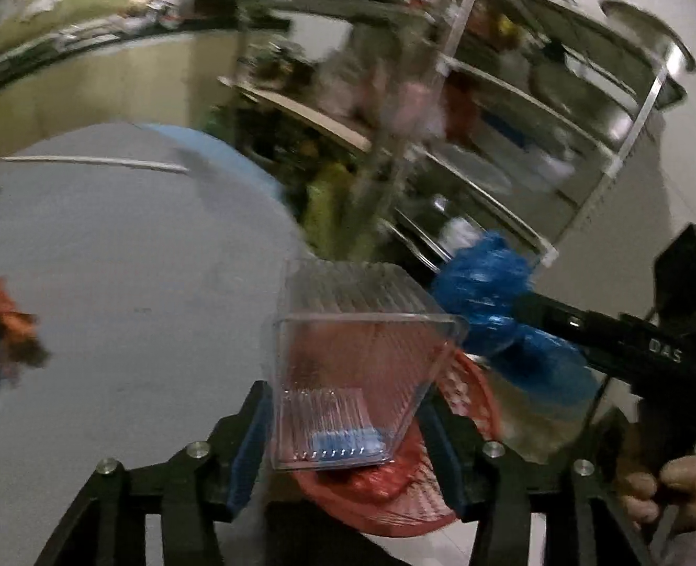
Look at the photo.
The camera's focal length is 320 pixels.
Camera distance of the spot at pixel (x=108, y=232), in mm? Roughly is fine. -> 292 millimetres.
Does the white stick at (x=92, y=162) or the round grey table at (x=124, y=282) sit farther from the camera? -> The white stick.
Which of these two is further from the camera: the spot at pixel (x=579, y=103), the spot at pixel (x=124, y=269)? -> The spot at pixel (x=579, y=103).
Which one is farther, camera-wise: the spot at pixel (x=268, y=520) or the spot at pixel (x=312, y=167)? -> The spot at pixel (x=312, y=167).
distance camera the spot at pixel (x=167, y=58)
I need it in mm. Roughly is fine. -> 1053 millimetres.
